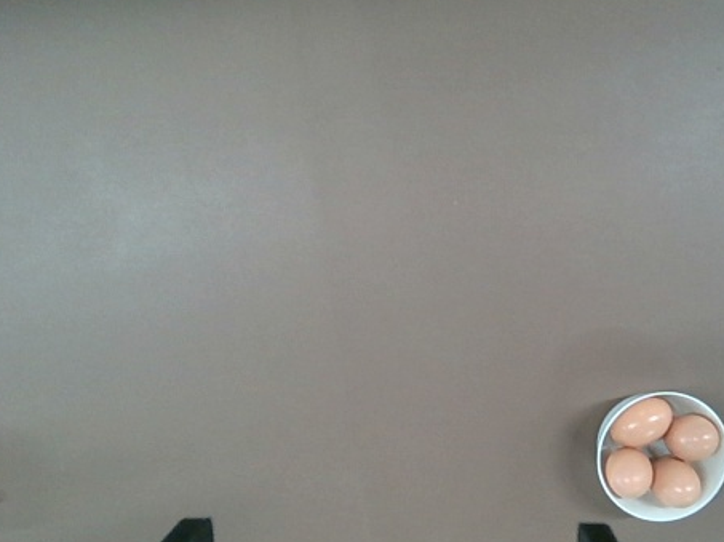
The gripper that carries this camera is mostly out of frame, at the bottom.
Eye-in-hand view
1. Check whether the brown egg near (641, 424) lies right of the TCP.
yes
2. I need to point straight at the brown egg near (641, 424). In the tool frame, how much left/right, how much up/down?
Aligning the claw with the brown egg near (641, 424) in the end effector's frame takes 18.9 centimetres to the right and 8.3 centimetres down.
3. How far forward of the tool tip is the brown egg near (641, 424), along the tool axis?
Depth-wise, along the approach, the brown egg near (641, 424) lies in front of the fingers by 36.8 centimetres.
